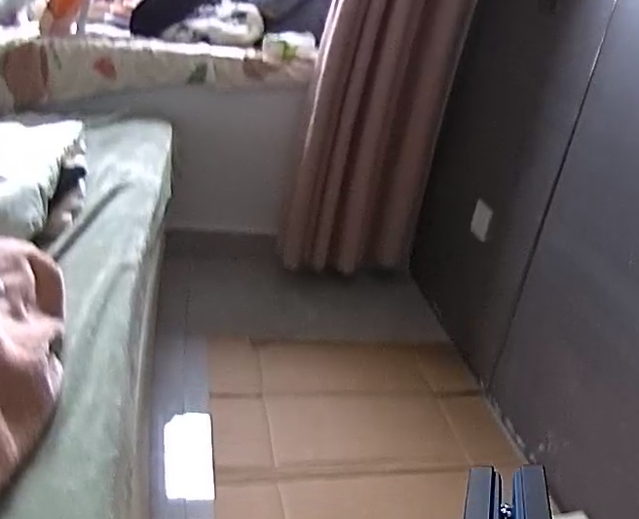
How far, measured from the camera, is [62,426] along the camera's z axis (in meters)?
0.556

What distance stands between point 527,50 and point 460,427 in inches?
37.16

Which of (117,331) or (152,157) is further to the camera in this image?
(152,157)

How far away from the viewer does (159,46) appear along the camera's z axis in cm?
167.3

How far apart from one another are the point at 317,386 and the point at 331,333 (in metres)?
0.239

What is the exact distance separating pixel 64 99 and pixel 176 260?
24.45 inches

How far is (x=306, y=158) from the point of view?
5.538 ft

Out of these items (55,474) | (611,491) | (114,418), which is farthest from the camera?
(611,491)

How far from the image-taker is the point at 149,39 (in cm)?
172.8

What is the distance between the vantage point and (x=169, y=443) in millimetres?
1174

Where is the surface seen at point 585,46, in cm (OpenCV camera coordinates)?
(53.4, -47.1, 113.1)

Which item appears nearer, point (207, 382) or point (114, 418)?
point (114, 418)

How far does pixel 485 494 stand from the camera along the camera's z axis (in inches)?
3.86

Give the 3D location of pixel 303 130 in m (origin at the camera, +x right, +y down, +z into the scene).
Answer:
(-0.058, -0.372, 1.733)

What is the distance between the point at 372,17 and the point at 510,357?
0.975 m

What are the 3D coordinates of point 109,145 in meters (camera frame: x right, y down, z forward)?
(-0.521, -0.277, 1.381)

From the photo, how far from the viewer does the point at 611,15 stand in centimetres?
105.1

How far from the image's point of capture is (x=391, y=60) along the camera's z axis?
5.244 feet

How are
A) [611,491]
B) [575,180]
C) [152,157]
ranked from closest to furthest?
1. [611,491]
2. [575,180]
3. [152,157]

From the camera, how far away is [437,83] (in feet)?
5.560

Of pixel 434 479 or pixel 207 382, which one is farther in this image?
pixel 207 382

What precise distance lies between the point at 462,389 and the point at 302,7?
1.283 meters

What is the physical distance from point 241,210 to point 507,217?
871mm
